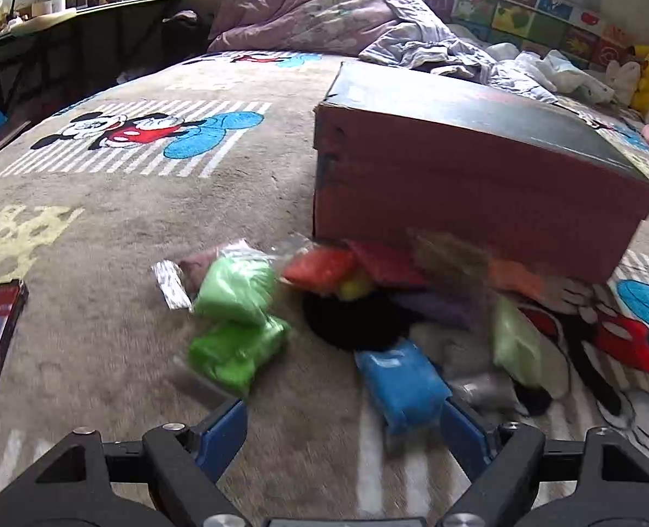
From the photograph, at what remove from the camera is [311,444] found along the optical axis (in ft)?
0.614

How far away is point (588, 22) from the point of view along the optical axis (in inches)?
50.94

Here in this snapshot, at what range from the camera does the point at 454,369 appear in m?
0.220

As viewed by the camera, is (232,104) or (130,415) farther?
(232,104)

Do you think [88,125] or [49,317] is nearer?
[49,317]

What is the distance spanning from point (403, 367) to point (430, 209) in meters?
0.130

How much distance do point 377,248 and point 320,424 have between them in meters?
0.129

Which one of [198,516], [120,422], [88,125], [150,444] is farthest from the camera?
[88,125]

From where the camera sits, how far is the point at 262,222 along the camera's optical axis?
13.29 inches

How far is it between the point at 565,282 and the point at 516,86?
0.927 m

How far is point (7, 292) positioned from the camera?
0.757 feet

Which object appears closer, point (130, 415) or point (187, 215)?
point (130, 415)

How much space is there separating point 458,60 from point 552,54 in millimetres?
666

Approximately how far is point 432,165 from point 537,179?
7.9 cm

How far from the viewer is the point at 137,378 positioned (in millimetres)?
204

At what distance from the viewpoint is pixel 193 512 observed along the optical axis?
6.0cm

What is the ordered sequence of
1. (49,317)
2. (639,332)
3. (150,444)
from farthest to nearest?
(639,332), (49,317), (150,444)

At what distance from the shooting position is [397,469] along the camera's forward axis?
0.589ft

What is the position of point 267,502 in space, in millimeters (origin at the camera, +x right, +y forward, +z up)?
(-27, 161, -107)

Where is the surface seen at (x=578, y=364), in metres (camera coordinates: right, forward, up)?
(0.176, 0.237, -0.066)

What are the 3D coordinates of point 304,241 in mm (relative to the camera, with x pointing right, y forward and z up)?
(-16, 320, 18)

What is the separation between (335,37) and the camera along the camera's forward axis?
107.7 cm

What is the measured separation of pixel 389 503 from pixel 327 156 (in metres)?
0.220
